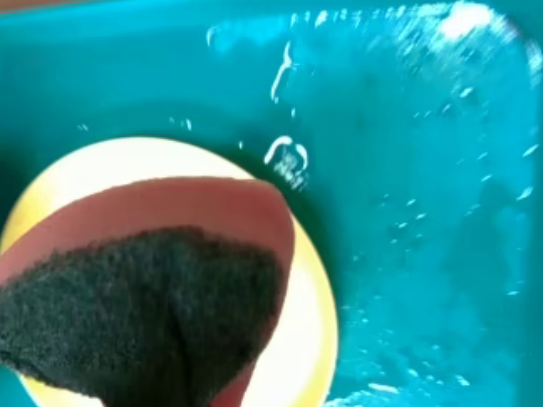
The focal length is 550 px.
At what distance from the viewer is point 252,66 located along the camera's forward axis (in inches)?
10.27

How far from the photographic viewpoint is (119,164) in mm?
269

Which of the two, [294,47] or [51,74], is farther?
[51,74]

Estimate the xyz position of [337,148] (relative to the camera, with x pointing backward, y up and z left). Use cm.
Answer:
(-26.2, 2.5, -2.9)

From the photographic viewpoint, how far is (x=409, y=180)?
0.853ft

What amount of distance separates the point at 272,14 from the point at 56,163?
13.1 centimetres

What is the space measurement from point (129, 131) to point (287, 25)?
9.2cm

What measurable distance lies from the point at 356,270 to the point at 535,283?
0.07m

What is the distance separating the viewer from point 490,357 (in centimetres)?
26.9

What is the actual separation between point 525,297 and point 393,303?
5.4 centimetres

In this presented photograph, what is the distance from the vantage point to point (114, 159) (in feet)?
0.88

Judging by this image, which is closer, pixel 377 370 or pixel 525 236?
pixel 525 236

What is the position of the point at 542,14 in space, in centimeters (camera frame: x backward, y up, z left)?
(-23.4, 7.2, -10.1)

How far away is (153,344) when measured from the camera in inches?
3.16

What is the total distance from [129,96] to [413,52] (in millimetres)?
133

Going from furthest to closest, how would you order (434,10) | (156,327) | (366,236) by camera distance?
(366,236) → (434,10) → (156,327)

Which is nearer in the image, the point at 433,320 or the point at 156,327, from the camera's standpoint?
the point at 156,327

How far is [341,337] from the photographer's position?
10.98 inches

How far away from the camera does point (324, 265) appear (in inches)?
10.75

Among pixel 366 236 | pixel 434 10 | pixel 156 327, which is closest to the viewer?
pixel 156 327

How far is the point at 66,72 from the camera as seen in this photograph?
0.904ft

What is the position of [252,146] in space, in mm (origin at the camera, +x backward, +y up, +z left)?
(-268, 27, 10)

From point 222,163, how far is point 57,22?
11.3 centimetres
